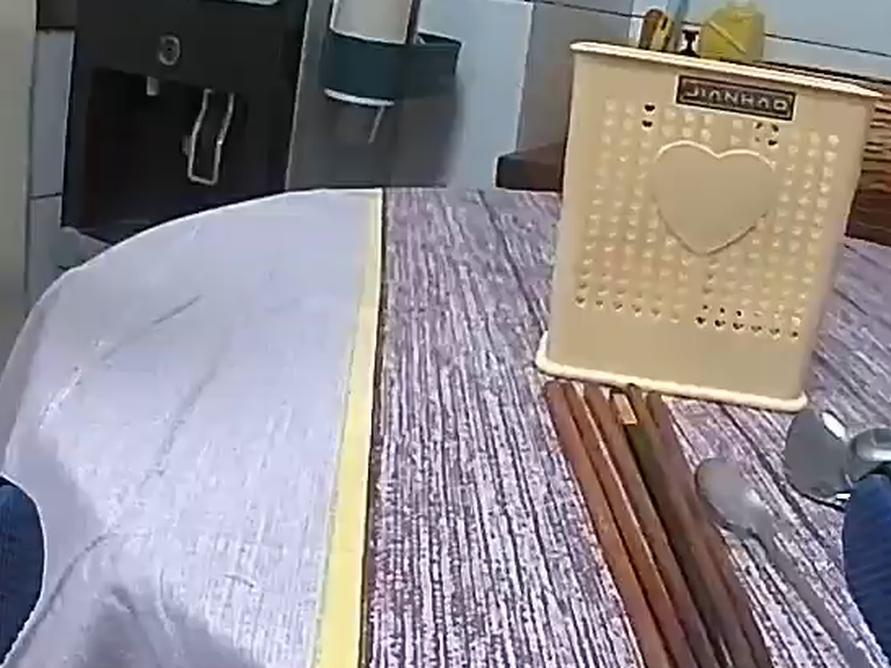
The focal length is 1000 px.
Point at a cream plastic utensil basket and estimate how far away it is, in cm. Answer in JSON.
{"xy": [706, 176], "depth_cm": 42.9}
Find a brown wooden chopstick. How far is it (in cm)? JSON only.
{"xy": [570, 426], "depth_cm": 39.5}
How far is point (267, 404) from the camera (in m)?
0.388
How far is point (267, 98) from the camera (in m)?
1.024
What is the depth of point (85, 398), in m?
0.367
